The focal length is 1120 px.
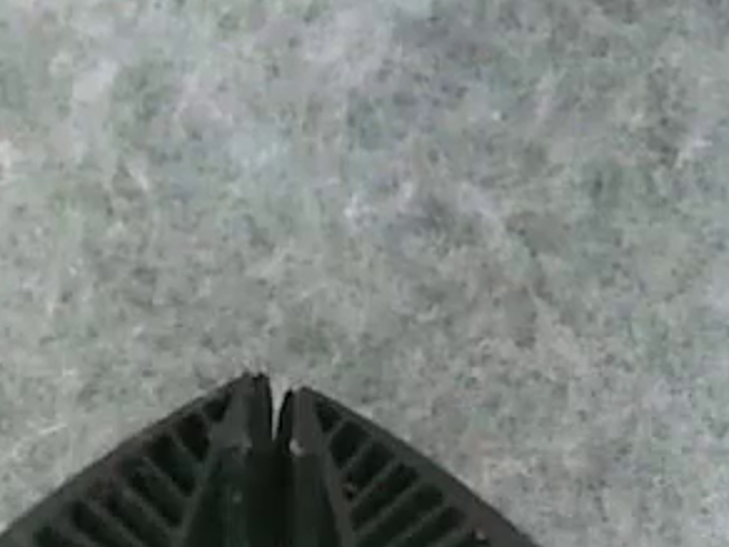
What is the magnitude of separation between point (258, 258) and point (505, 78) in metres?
0.039

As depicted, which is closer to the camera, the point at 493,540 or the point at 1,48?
the point at 493,540

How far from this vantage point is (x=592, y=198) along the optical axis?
0.143 meters

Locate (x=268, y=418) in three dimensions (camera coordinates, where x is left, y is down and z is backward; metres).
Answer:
(0.010, 0.016, -0.123)

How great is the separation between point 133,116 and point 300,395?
3.8cm

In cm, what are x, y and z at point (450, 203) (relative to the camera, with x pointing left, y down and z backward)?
(-1.1, -0.9, -13.9)

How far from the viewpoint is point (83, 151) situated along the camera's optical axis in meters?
0.129

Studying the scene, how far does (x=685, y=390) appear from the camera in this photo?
0.146 m

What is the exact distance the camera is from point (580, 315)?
0.143 metres

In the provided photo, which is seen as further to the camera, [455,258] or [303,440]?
[455,258]

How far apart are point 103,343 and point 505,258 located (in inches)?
1.96

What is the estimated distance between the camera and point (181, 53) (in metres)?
0.131

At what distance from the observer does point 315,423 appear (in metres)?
0.119

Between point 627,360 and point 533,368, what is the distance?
13 millimetres

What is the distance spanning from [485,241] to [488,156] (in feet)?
0.035

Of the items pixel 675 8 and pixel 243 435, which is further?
pixel 675 8

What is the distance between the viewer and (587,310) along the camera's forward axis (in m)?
0.143

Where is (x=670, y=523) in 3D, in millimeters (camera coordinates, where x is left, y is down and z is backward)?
(-39, 32, -145)

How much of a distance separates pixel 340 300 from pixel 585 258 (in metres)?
0.032

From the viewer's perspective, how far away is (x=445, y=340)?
0.138 metres

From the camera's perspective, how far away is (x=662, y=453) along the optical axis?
14.5 centimetres
